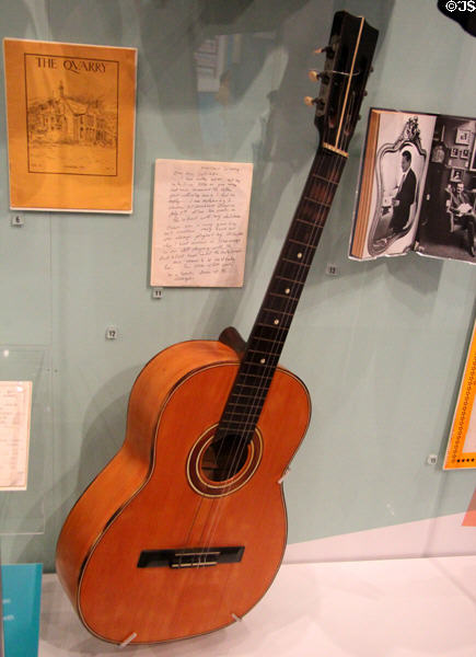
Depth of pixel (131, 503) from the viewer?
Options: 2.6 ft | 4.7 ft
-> 4.7 ft
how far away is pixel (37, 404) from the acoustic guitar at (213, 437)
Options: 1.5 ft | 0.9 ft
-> 0.9 ft
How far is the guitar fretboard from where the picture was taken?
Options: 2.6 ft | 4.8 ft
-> 4.8 ft
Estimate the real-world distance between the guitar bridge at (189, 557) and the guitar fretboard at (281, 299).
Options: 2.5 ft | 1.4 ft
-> 1.4 ft
